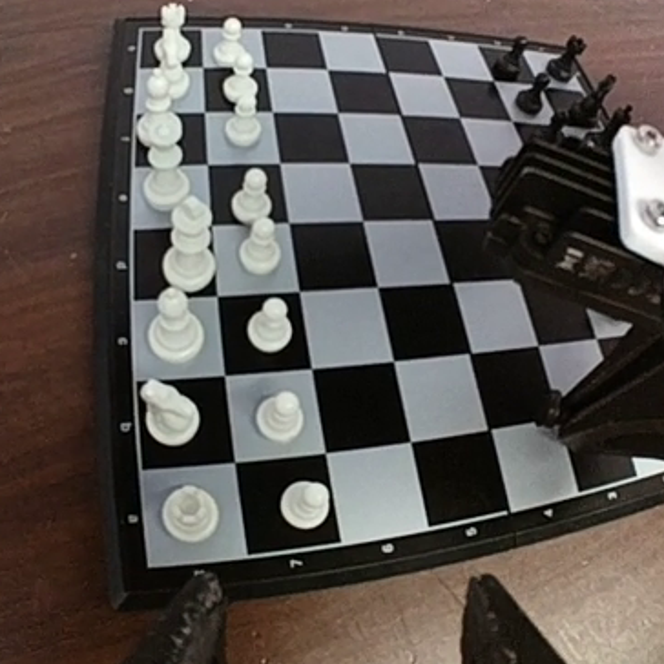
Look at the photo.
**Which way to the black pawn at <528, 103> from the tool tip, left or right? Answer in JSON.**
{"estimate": "right"}

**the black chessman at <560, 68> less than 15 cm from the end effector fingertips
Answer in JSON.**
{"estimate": false}

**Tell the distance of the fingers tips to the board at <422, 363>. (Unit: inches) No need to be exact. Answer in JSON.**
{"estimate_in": 6}

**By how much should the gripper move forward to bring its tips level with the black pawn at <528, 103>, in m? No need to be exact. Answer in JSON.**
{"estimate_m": 0.27}

